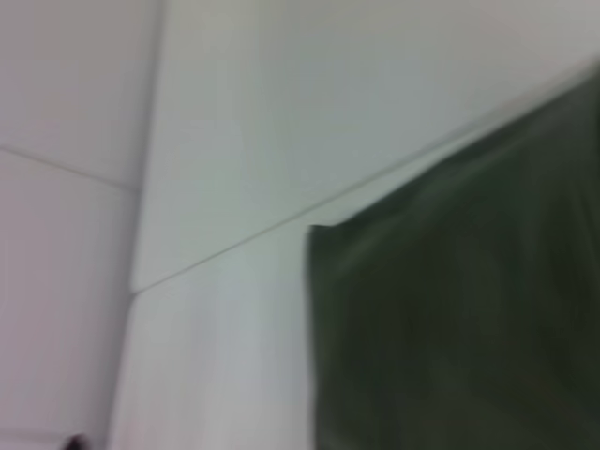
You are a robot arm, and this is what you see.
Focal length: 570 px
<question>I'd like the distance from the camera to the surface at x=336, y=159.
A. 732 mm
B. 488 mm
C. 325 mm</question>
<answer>B. 488 mm</answer>
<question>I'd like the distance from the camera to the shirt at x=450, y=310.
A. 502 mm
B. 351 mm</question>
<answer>B. 351 mm</answer>
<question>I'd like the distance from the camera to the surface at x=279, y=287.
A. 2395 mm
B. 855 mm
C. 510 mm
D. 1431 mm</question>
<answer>C. 510 mm</answer>
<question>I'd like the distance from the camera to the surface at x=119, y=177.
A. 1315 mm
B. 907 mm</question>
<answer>B. 907 mm</answer>
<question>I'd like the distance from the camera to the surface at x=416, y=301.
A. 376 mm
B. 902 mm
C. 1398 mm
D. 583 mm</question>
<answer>A. 376 mm</answer>
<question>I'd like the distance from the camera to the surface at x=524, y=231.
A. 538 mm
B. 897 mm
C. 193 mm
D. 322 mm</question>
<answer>D. 322 mm</answer>
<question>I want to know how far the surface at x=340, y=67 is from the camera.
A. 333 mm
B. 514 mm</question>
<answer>B. 514 mm</answer>
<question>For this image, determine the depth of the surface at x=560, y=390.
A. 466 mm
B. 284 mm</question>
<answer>B. 284 mm</answer>
